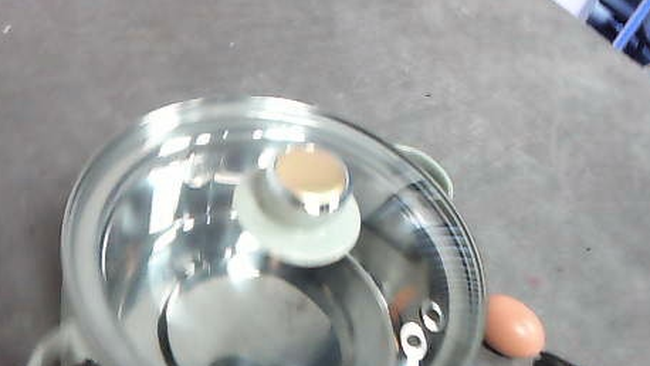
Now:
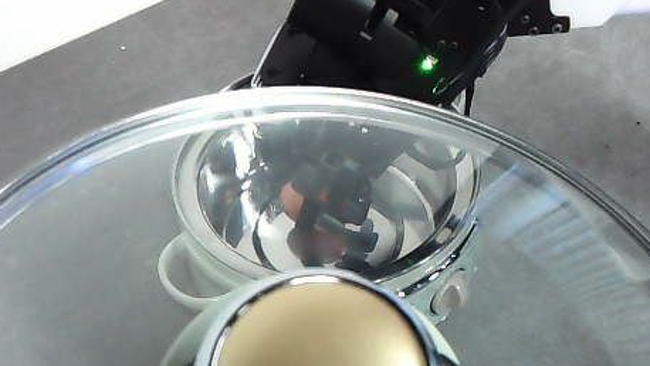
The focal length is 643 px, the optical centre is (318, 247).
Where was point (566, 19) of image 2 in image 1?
moved
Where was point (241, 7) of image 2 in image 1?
[168, 19]
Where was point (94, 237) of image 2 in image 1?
out of view
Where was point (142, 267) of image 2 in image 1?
out of view
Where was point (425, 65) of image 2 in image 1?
moved
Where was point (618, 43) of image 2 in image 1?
[567, 158]
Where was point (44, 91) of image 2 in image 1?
out of view
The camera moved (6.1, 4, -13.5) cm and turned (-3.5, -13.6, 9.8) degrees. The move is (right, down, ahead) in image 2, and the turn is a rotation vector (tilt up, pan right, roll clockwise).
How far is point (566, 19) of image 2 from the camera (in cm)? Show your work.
Same point in image 1: it moved, so can't triangulate
Depth ≈ 30.2 cm
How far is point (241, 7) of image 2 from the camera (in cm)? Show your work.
Same point in image 1: (168, 19)
Lens distortion: small
Without the rotation = (168, 19) rotated by (3.5, 13.6, -9.8) degrees = (282, -2)
Disparity in x = 282 - 241 = 41 px
Pixels from centre = 282 - 318 = -36 px
Depth = (focal length × move right - pixels from centre × move ahead) / disparity = (643 × 6.1 - (-36) × (-13.5)) / 41 = (3922.3 - 486) / 41 = 3436.3 / 41 = 83.8 cm
